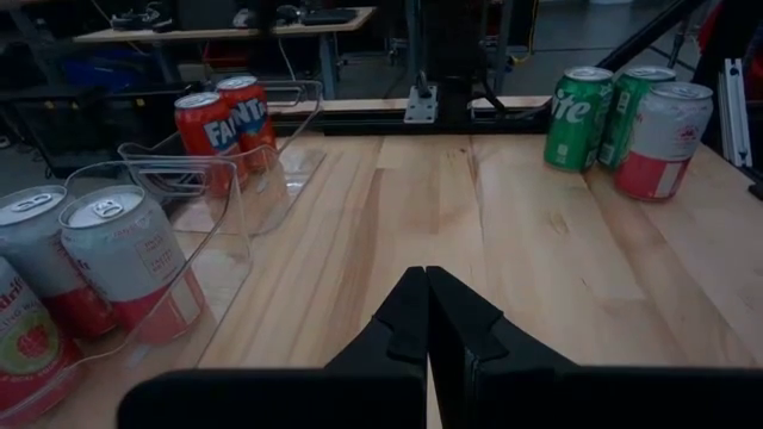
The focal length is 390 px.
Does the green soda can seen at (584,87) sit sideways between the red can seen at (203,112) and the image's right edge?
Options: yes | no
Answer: yes
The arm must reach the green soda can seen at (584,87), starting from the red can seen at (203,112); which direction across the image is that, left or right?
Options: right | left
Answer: right
